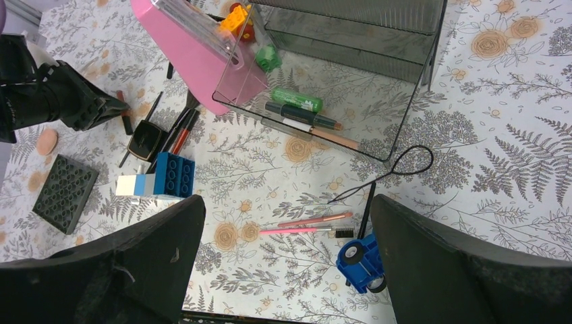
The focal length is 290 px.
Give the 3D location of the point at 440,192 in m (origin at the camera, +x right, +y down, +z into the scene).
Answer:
(0.183, 0.033, 0.350)

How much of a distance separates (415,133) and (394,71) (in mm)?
84

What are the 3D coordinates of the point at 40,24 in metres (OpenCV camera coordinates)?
(-0.667, -0.378, 0.776)

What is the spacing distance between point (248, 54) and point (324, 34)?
0.408ft

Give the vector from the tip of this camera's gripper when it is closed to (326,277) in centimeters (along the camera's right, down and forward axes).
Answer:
(4.9, 12.6, 22.6)

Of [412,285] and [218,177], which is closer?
[412,285]

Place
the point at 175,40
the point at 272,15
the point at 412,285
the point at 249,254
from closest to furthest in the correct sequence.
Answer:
the point at 412,285, the point at 175,40, the point at 272,15, the point at 249,254

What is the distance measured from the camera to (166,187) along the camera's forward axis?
427 mm

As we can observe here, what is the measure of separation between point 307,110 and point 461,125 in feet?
0.624

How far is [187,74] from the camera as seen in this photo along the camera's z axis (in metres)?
0.395

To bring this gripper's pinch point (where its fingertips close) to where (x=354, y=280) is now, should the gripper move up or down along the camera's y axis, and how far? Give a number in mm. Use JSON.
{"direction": "down", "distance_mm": 115}

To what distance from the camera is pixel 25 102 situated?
38.0cm

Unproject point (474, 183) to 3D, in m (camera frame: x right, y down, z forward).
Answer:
(0.218, 0.021, 0.339)

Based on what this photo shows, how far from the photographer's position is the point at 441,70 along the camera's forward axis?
382 mm

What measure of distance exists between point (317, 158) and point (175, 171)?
0.220 m

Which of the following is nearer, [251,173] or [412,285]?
[412,285]

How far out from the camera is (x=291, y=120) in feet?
1.236

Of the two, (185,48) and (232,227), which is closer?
(185,48)

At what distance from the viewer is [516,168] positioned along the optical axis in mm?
328

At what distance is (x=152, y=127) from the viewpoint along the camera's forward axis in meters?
0.517

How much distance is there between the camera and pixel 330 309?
1.195 feet

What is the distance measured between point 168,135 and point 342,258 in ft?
1.183

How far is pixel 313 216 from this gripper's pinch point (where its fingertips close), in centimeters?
25.6

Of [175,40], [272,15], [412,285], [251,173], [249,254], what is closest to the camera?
[412,285]

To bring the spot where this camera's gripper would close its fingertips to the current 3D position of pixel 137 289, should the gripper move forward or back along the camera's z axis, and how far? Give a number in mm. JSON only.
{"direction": "back", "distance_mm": 65}

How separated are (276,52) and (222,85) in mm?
110

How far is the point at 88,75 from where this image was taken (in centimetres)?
64.9
